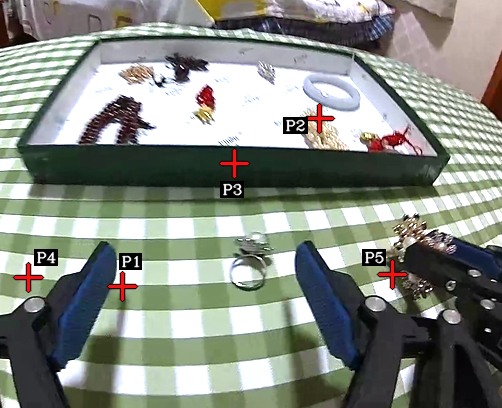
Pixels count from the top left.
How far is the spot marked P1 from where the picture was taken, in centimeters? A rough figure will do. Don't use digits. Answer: thirteen centimetres
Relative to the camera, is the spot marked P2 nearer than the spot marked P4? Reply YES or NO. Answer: NO
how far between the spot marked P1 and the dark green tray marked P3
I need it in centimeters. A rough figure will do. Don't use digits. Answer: nine centimetres
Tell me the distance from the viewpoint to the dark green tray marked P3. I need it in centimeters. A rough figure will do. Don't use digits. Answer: seventeen centimetres
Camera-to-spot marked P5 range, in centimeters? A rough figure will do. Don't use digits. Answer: sixteen centimetres
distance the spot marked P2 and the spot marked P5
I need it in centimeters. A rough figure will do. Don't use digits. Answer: fourteen centimetres
